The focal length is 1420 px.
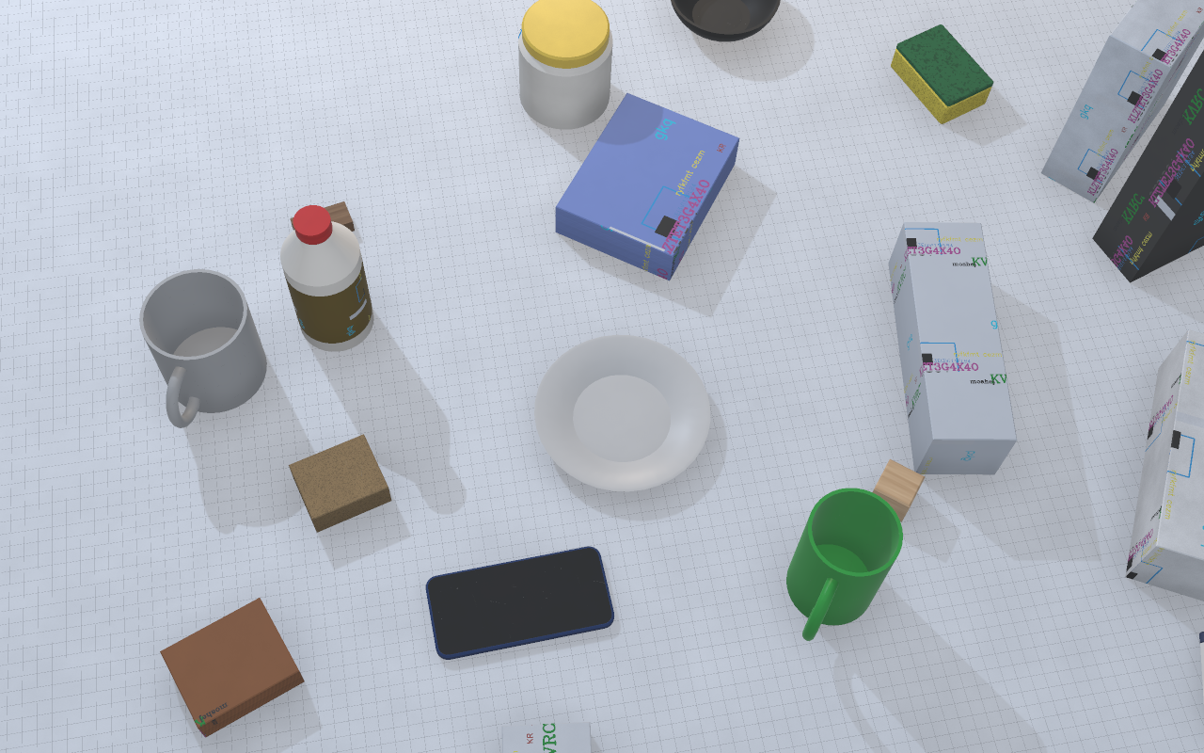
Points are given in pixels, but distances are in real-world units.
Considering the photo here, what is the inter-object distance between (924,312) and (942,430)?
0.374ft

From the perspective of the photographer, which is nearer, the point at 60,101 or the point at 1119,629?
the point at 1119,629

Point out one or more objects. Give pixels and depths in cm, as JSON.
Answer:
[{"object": "phone", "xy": [518, 602], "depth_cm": 115.0}, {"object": "mug", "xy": [198, 328], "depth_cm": 126.3}]

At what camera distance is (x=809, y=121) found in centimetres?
140.8

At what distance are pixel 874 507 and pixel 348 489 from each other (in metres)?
0.425

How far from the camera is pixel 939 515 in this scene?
120.8cm

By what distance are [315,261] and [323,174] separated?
0.224 metres

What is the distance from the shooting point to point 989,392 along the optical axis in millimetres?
1189

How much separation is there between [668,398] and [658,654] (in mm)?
230

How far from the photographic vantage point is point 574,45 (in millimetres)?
1311

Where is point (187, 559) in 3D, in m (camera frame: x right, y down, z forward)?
(-0.340, 0.150, 1.167)

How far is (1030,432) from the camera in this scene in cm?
124.9

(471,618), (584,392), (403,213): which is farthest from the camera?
(403,213)

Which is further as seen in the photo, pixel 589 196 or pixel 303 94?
pixel 303 94

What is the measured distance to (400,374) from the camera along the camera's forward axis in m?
1.257

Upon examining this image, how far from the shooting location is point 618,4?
1.475 m

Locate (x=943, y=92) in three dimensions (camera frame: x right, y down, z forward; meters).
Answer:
(0.334, -0.277, 1.388)

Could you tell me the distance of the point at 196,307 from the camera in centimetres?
123.5
